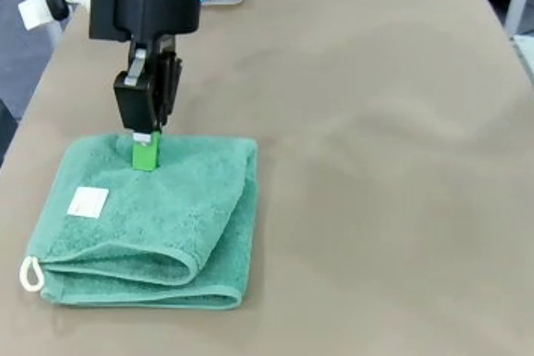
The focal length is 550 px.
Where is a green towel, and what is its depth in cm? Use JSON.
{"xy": [166, 243], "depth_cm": 42.9}
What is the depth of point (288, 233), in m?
0.470
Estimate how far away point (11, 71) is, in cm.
210.6
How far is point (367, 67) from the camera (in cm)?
60.2
